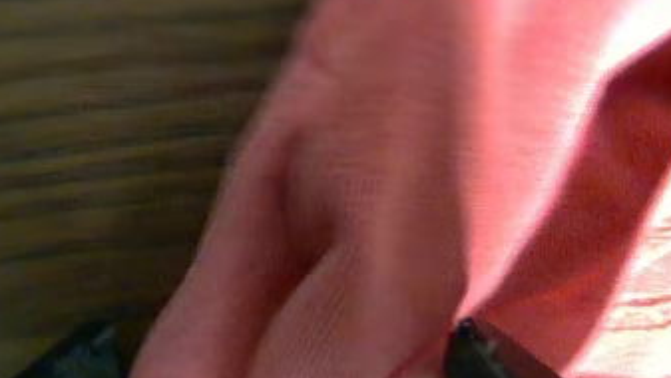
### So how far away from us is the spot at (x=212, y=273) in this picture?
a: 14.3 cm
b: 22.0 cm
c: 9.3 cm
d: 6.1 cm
c

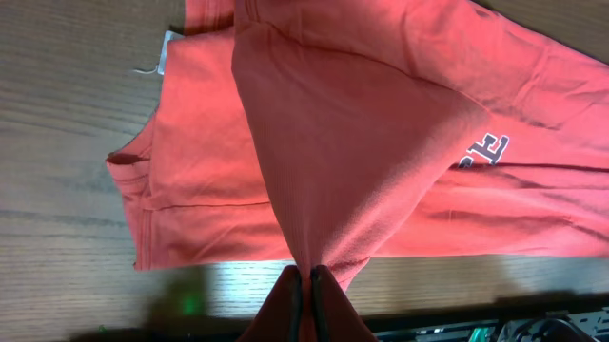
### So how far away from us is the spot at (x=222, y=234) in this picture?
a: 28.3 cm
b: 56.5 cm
a

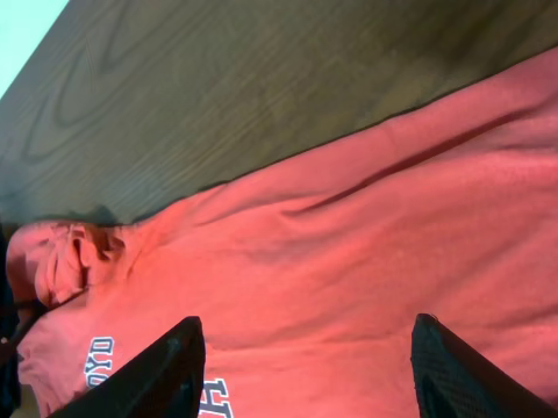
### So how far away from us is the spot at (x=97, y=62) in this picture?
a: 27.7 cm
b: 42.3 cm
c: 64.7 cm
b

